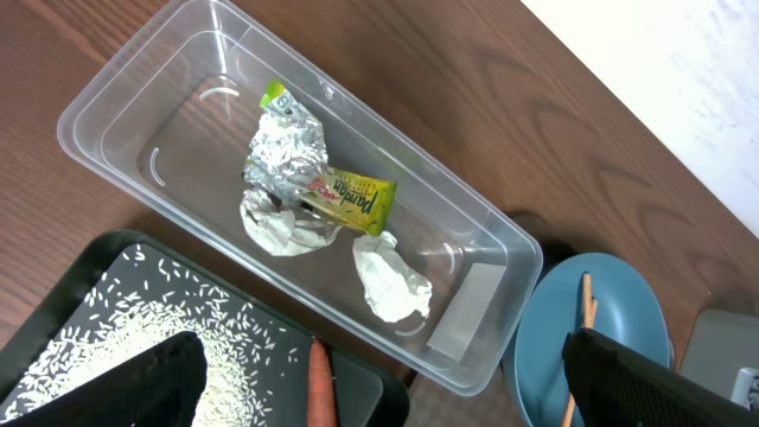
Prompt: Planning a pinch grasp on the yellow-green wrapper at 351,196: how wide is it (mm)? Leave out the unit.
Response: 68

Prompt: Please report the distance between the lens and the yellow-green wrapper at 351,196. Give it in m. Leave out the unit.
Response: 0.322

